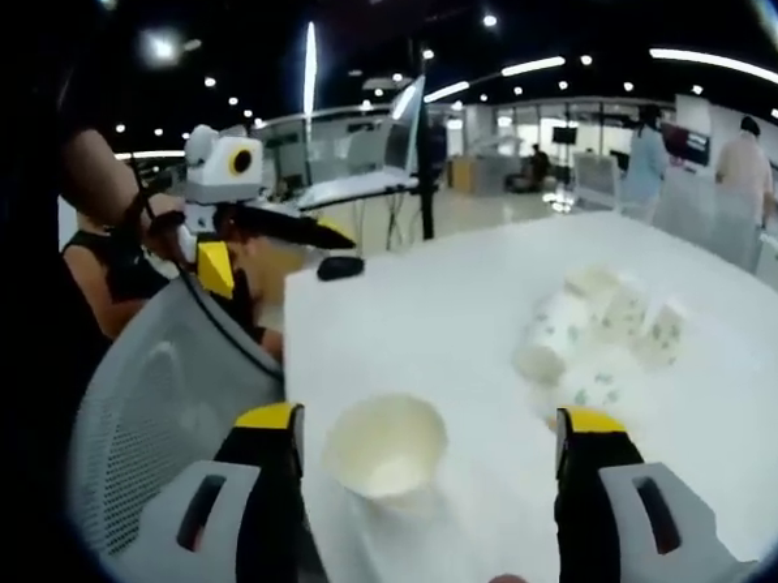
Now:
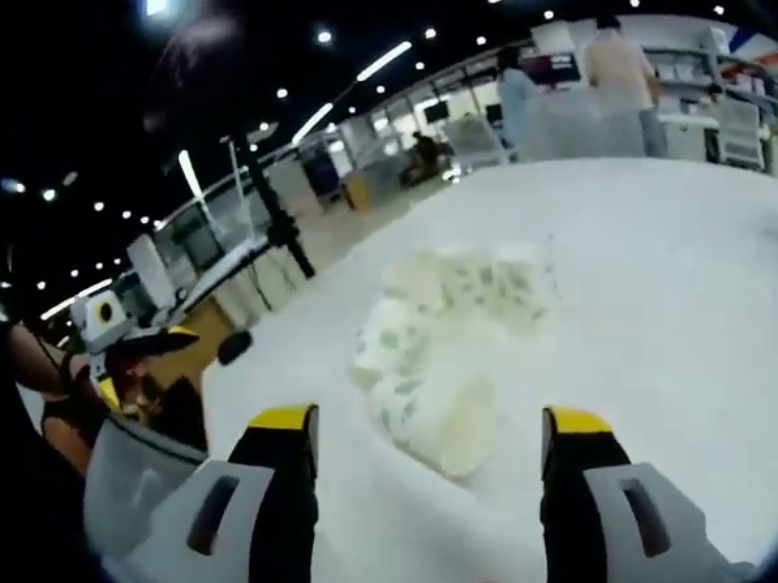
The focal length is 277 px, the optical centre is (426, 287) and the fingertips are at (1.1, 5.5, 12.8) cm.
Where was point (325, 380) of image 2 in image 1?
[469, 347]
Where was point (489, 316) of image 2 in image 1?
[629, 346]
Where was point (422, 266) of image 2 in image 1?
[604, 282]
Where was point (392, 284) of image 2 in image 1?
[581, 285]
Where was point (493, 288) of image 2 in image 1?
[642, 326]
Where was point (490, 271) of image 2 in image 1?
[645, 311]
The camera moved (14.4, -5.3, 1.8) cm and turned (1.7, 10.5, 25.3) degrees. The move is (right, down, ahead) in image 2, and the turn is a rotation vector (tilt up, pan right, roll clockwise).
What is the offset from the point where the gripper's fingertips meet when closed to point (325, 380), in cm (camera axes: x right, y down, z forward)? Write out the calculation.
In image 1: (469, 347)
Lens distortion: too large to triangulate
Depth by eye: about 31.5 cm
Right of the camera: about -12.7 cm
Down from the camera: about 11.6 cm
Offset = (right, down, depth) - fingertips = (-12.7, 11.6, 31.5) - (1.1, 5.5, 12.8) = (-13.8, 6.1, 18.7) cm
Between the fingers? no
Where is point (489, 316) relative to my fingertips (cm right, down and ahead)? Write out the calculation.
In image 1: (629, 346)
Lens distortion: too large to triangulate
Depth by eye: about 30.3 cm
Right of the camera = (x - centre x) * depth / focal length = (489 - 426) * 30.3 / 277 = 6.9 cm
Down from the camera = (y - centre y) * depth / focal length = (316 - 287) * 30.3 / 277 = 3.2 cm
Offset = (right, down, depth) - fingertips = (6.9, 3.2, 30.3) - (1.1, 5.5, 12.8) = (5.8, -2.3, 17.5) cm
Between the fingers? no
